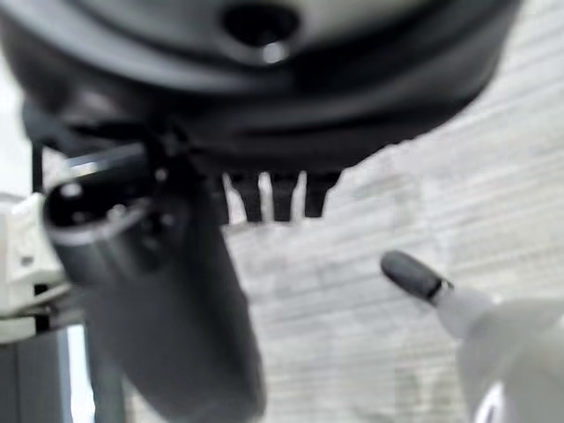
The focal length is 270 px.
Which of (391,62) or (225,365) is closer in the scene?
(391,62)

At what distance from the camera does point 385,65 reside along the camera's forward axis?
0.047 metres

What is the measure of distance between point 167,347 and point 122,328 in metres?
0.012

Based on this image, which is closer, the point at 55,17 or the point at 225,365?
the point at 55,17

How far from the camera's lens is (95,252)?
49 mm

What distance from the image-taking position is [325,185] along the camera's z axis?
0.117 meters

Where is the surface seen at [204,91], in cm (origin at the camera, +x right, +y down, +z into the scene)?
(-1.4, -2.3, 4.7)

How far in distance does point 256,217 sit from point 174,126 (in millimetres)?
83

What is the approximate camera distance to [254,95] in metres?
0.048

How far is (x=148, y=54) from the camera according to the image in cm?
4.3

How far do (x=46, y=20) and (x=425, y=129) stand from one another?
7.0 cm

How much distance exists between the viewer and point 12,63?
41 mm

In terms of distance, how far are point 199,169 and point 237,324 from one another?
0.041 m

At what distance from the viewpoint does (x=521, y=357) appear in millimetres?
142

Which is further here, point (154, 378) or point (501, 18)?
point (154, 378)

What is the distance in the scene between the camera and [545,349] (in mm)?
134

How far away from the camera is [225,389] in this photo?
0.072m

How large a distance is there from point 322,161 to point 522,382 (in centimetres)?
16.3

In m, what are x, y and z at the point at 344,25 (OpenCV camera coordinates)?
(0.010, -0.032, 0.044)

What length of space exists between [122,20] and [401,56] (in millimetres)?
46

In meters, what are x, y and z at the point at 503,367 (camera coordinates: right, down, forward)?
(0.126, 0.083, 0.149)
